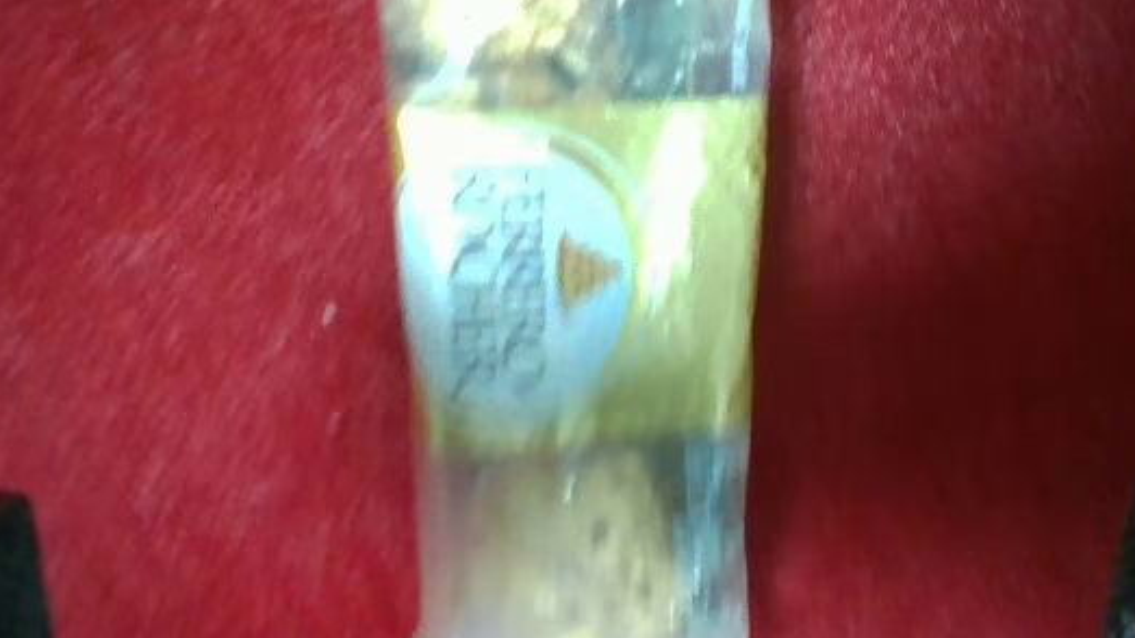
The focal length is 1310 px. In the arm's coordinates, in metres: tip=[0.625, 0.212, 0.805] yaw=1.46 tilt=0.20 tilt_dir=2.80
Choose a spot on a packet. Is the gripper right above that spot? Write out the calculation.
Packet: at (574, 16)
Where the gripper would land: (556, 414)
Gap right in the image ≈ 0.003 m
Gap up in the image ≈ 0.050 m
Image right, in the arm's axes = (cos(yaw), sin(yaw)) = (cos(1.46), sin(1.46)) = (0.111, 0.994)
Image up, in the arm's axes = (-sin(yaw), cos(yaw)) = (-0.994, 0.111)
Move = gap right × image right + gap up × image up = 0.003 × (0.111, 0.994) + 0.050 × (-0.994, 0.111) = (-0.049, 0.009) m
Target = tip + move = (0.625, 0.212) + (-0.049, 0.009) = (0.576, 0.221) m
Distance to move = √((-0.049)² + 0.009²) = 0.050 m
Lined up (within 0.02 m)? 0.050 ≥ 0.02, so no
